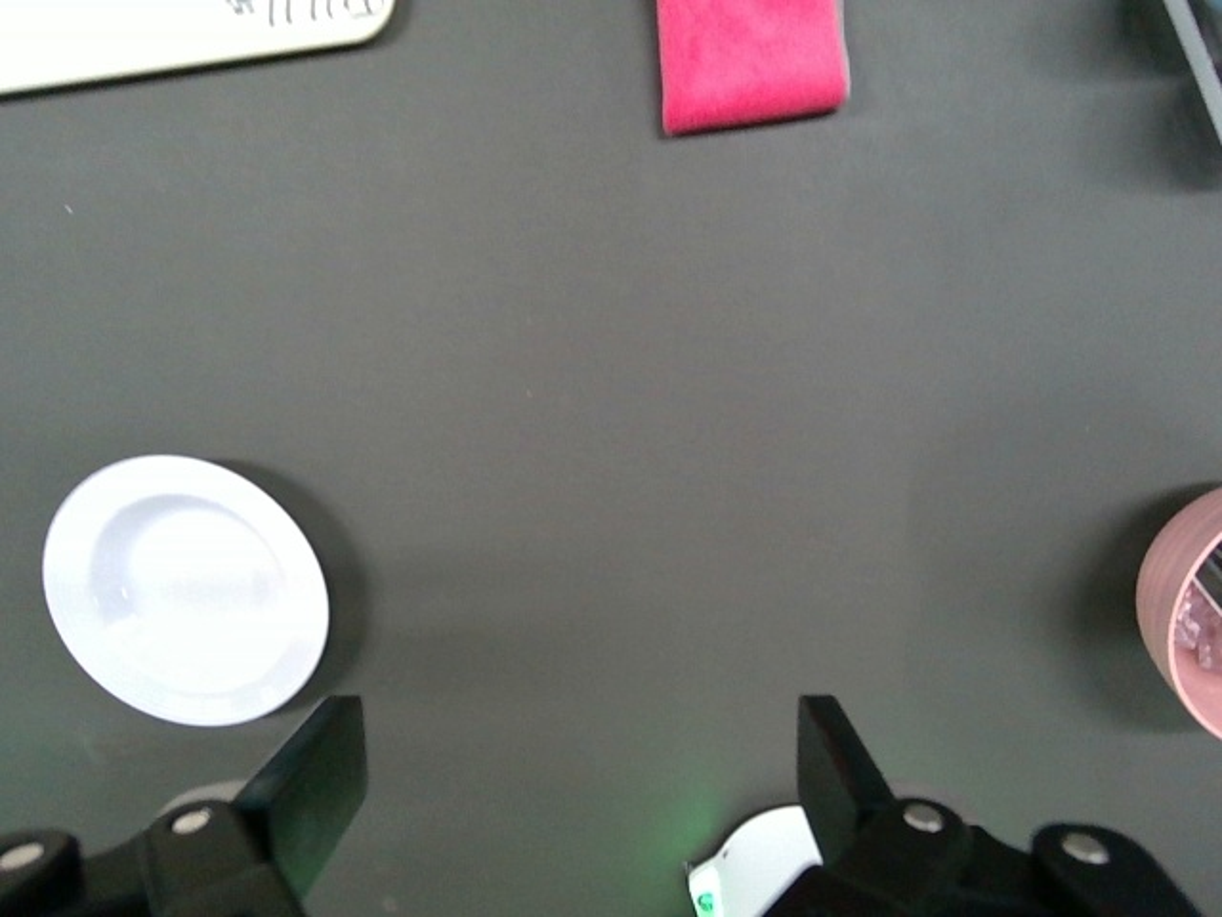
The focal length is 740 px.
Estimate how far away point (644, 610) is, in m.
0.583
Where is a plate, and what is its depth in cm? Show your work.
Pixel: (184, 587)
Edge pixels: (79, 485), (290, 696)
Span in pixels = sqrt((290 - 79)**2 + (696 - 485)**2) = 298 px
Real span ~ 22.4 cm
Distance = focal length * real span / span in pixels = 740 * 22.4 / 298 = 55.6 cm
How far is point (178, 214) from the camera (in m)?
0.530
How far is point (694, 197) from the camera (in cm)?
50.9
